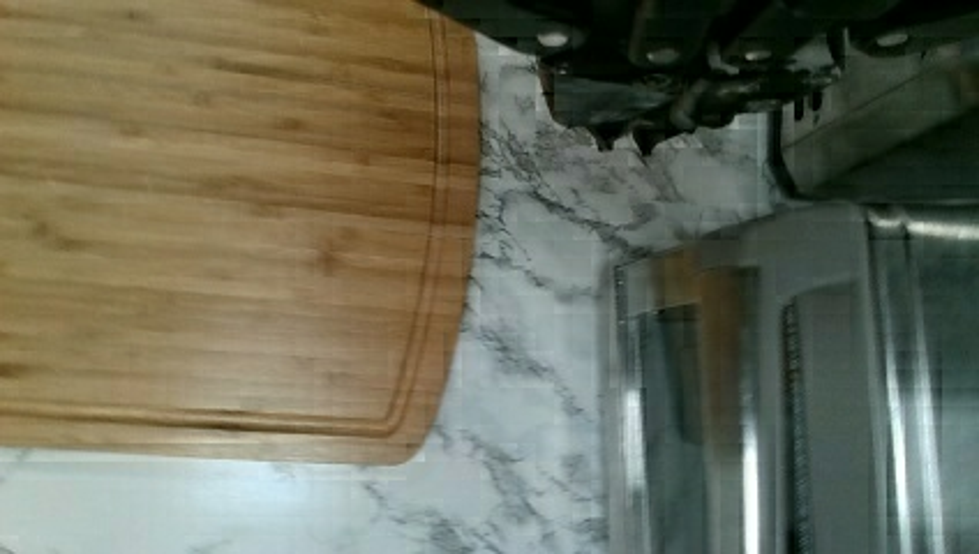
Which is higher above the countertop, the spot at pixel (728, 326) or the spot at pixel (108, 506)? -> Of the spot at pixel (728, 326) and the spot at pixel (108, 506), the spot at pixel (728, 326) is higher.
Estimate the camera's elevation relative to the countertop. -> The lens's height over the countertop is 0.412 m.
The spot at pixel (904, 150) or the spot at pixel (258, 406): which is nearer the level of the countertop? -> Of the spot at pixel (904, 150) and the spot at pixel (258, 406), the spot at pixel (258, 406) is lower.
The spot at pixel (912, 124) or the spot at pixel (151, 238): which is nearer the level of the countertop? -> The one that's lower is the spot at pixel (151, 238).
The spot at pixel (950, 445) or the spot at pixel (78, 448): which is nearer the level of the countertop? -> The one that's lower is the spot at pixel (78, 448).
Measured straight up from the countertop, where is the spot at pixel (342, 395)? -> Measured up from the countertop, the spot at pixel (342, 395) is at 0.018 m.
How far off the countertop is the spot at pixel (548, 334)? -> The spot at pixel (548, 334) is 0.000 m above the countertop.
